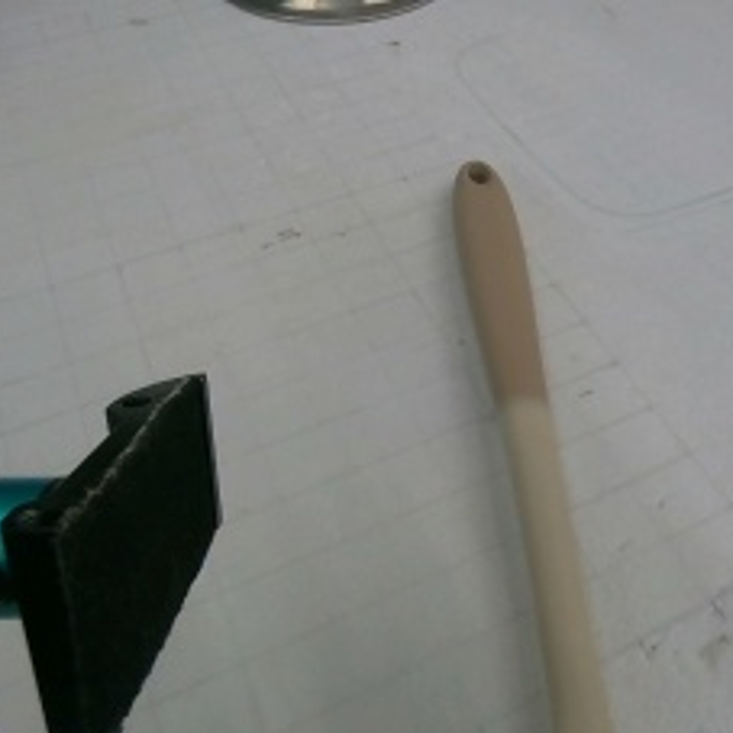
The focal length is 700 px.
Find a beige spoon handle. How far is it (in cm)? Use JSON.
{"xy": [521, 421], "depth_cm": 21.2}
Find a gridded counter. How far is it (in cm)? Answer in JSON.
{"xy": [208, 243], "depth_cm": 26.8}
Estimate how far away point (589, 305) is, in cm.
25.0
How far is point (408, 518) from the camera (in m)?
0.202
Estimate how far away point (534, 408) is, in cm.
21.4
